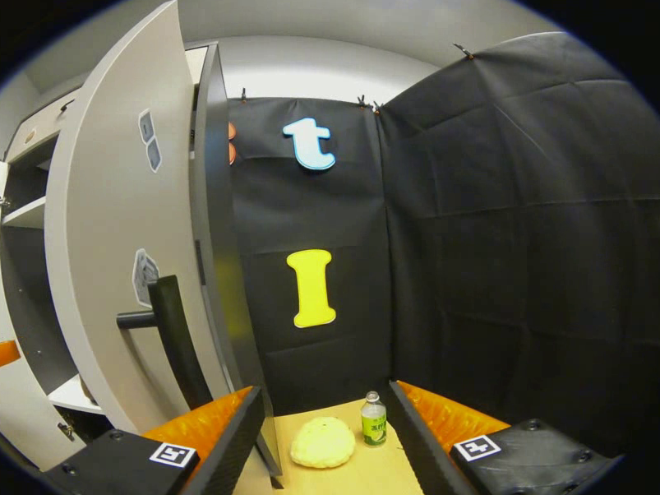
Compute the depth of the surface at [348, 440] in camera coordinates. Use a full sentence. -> The z-distance from the camera to the surface at [348, 440] is 52.5 cm.
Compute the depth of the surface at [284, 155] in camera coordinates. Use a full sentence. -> The z-distance from the camera to the surface at [284, 155] is 104.8 cm.
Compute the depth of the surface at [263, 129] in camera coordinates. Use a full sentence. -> The z-distance from the camera to the surface at [263, 129] is 101.6 cm.
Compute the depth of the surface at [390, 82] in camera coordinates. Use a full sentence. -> The z-distance from the camera to the surface at [390, 82] is 139.3 cm.
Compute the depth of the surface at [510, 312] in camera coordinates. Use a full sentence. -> The z-distance from the camera to the surface at [510, 312] is 64.6 cm.
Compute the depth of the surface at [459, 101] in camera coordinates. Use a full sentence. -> The z-distance from the camera to the surface at [459, 101] is 71.8 cm.
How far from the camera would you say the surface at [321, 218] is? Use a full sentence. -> The camera sees the surface at [321, 218] at a depth of 110.1 cm.
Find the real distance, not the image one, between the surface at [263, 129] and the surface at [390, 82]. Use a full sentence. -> distance from the surface at [263, 129] to the surface at [390, 82] is roughly 102.7 cm
